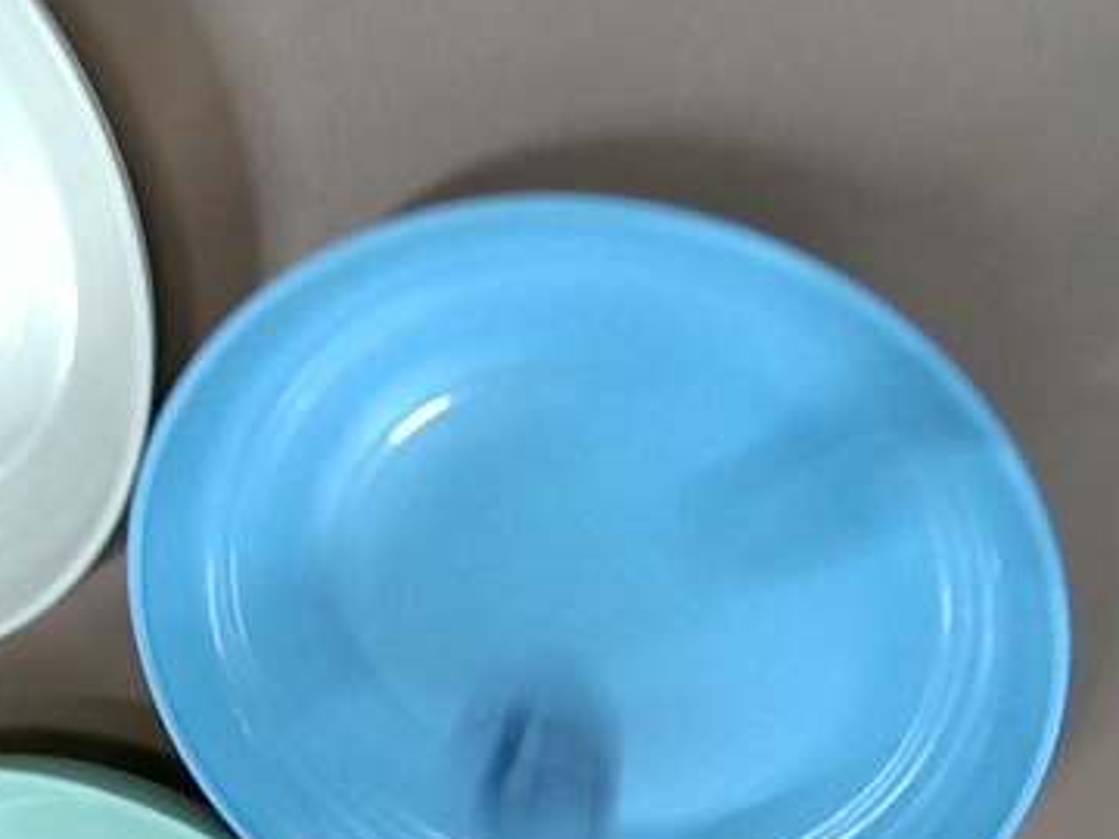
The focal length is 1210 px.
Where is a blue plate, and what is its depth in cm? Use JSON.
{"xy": [598, 582], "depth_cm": 26.4}
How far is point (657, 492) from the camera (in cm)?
25.2
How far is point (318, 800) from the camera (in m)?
0.291
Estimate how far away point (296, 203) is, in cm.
25.1
